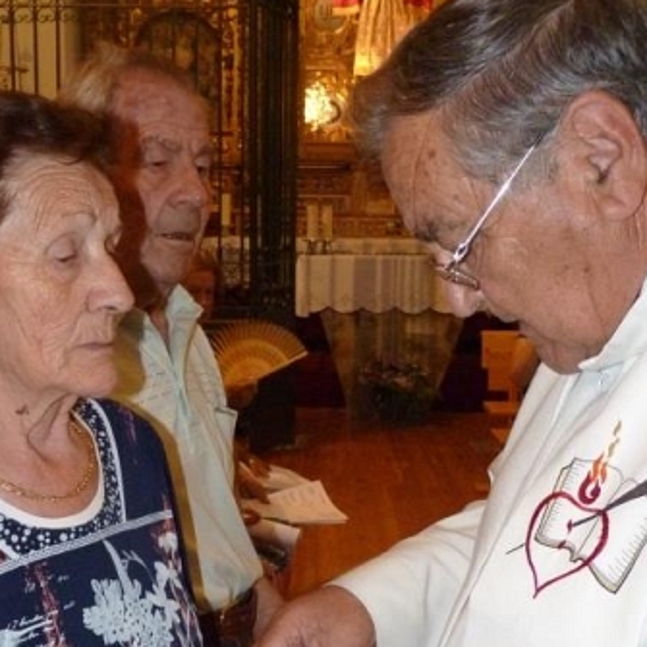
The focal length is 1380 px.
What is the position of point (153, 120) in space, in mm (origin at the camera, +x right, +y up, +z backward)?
(-342, 407, -2810)

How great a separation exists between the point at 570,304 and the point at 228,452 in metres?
1.57

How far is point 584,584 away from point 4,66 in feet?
35.3

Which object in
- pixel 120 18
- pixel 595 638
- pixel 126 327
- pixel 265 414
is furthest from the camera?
pixel 120 18

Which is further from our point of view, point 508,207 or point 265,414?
point 265,414

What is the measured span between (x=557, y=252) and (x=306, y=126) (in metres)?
10.6

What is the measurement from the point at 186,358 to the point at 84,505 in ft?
3.76

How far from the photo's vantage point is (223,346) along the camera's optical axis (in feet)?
18.7

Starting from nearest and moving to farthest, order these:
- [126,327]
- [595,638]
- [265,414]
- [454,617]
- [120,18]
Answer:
1. [595,638]
2. [454,617]
3. [126,327]
4. [265,414]
5. [120,18]

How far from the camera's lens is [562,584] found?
1504mm

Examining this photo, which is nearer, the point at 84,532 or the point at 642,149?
the point at 642,149

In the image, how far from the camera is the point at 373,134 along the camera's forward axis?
1.67 m

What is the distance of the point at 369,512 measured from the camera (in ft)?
24.9

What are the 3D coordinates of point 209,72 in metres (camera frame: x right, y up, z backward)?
(-0.96, 2.10, -11.76)

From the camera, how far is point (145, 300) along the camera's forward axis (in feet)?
9.25

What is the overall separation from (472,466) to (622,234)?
7.44 metres

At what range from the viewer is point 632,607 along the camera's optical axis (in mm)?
1411

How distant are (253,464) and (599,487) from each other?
3972 mm

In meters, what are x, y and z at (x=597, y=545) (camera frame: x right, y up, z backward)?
(0.30, -0.24, -1.49)

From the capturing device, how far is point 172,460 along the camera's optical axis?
2772 millimetres

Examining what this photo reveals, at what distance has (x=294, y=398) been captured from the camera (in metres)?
9.85

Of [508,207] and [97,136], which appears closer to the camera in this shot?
[508,207]

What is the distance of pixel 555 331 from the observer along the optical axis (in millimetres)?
1610
